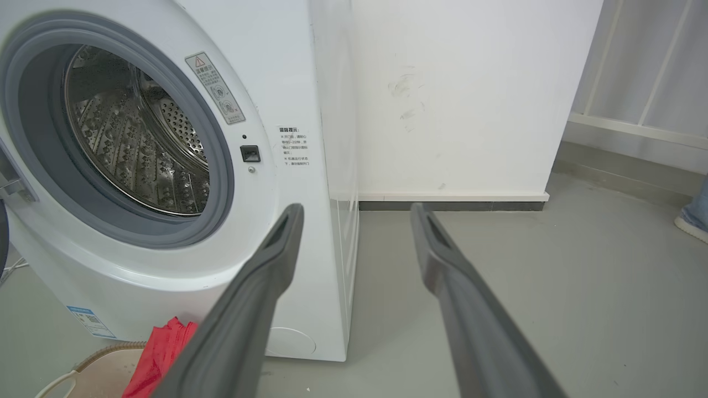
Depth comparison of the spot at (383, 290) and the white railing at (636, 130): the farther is the white railing at (636, 130).
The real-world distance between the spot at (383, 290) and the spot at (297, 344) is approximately 28.7 cm.
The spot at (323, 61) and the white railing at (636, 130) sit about 145.7 cm from each other.
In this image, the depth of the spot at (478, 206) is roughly 101.0 cm.
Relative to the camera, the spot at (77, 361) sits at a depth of 59.2 cm.
